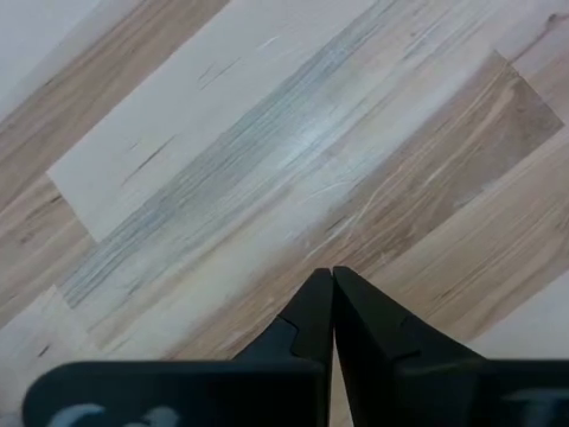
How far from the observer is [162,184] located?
0.573 ft

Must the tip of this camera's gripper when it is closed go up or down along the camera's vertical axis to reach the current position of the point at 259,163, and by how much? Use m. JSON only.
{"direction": "up", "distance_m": 0.042}

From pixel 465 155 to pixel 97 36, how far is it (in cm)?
17.3

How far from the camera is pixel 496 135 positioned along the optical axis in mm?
150

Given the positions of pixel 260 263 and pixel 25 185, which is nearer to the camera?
pixel 260 263

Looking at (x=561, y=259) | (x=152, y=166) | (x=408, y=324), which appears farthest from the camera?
(x=152, y=166)

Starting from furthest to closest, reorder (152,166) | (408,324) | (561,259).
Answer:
(152,166)
(561,259)
(408,324)

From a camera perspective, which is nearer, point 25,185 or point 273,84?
point 273,84

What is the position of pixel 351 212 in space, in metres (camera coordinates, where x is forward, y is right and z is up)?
(0.160, 0.028, 0.000)

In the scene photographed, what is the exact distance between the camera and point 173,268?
0.173 metres

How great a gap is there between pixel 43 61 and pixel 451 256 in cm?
20.6

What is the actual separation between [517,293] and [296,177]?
3.94 inches

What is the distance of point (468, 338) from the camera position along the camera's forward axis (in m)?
0.151

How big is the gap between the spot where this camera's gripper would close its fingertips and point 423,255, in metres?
0.063

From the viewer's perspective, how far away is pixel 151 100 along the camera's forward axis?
0.176 metres

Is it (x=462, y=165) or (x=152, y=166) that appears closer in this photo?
(x=462, y=165)

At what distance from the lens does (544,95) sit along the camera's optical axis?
0.147 m

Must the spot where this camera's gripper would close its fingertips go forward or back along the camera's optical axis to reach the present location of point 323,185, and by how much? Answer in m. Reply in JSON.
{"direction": "forward", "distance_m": 0.053}

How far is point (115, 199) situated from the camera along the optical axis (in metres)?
0.178

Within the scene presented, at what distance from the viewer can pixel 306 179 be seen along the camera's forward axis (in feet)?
0.536

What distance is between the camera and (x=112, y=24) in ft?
0.591

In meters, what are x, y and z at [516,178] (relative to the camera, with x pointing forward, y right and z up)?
(0.149, 0.092, 0.014)

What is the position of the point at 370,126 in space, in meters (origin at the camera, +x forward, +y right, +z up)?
(0.159, 0.036, 0.036)

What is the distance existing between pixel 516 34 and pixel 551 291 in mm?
102

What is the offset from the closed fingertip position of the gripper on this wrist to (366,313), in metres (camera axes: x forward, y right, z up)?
(-0.034, 0.003, 0.001)

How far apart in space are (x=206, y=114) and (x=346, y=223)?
7.8cm

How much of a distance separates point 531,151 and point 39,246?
0.726 feet
